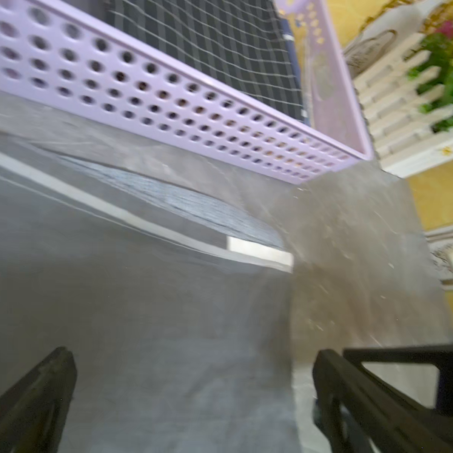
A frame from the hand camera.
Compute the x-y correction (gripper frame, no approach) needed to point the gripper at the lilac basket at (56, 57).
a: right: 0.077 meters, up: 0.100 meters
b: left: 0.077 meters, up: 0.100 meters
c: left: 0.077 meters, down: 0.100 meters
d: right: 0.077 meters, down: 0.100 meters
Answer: b: left: 0.077 meters, up: 0.100 meters
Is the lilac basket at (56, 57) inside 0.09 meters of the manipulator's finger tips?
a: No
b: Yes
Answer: a: No
